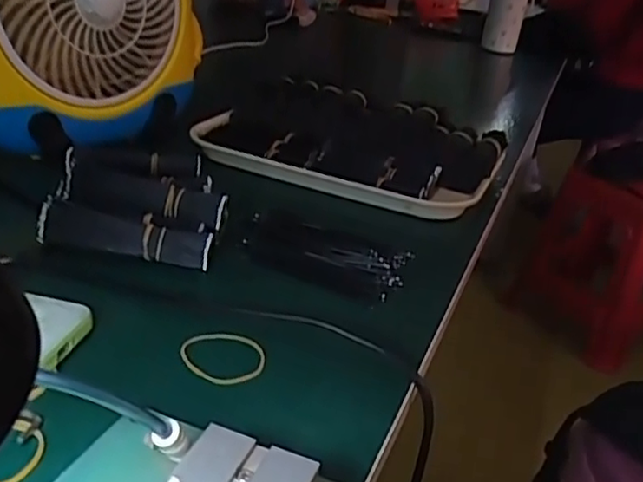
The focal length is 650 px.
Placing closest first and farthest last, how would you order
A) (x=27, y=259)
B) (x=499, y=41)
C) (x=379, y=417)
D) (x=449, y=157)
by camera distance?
(x=379, y=417) < (x=27, y=259) < (x=449, y=157) < (x=499, y=41)

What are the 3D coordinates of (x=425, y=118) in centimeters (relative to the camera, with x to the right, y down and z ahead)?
(11.1, -13.0, 68.4)

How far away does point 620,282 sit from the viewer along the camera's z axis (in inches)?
63.82

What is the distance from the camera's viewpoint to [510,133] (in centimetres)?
87.4

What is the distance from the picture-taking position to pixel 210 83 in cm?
76.0

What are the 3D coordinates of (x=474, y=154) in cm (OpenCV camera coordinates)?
(15.6, -8.8, 65.4)

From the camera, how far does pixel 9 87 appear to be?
21.94 inches

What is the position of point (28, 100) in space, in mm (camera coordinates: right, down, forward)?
(-252, -121, 569)

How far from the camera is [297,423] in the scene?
1.144 ft

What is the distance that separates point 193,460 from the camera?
279 millimetres

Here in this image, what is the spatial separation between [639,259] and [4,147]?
4.757 ft

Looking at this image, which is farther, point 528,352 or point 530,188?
point 530,188

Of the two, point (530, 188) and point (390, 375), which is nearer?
point (390, 375)

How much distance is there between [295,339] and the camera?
0.393 meters

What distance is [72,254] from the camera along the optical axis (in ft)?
1.473

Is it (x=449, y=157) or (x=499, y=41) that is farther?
(x=499, y=41)

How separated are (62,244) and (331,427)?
23.1cm

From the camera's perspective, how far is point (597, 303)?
1.709m

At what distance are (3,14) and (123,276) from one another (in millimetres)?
261

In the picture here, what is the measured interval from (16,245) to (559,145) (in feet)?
6.836

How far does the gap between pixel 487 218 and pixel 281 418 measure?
0.306 metres

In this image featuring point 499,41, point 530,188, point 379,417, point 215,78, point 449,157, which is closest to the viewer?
point 379,417

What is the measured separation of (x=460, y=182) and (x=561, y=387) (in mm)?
1416
